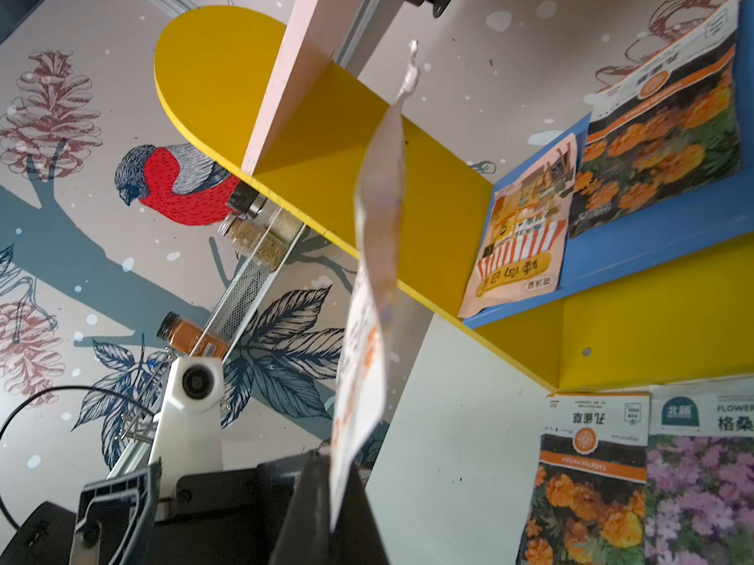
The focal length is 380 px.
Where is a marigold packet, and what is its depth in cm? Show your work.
Location: (582, 551)
Endpoints: (532, 495), (644, 498)
Apparent size = sqrt((644 - 532)^2 + (498 - 495)^2) = 112 px
True size ≈ 9.5 cm
Distance from the camera = focal length * true size / apparent size = 380 * 9.5 / 112 = 32.2 cm
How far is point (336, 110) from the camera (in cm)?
42.9
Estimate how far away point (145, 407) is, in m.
0.65
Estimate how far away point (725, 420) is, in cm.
27.6
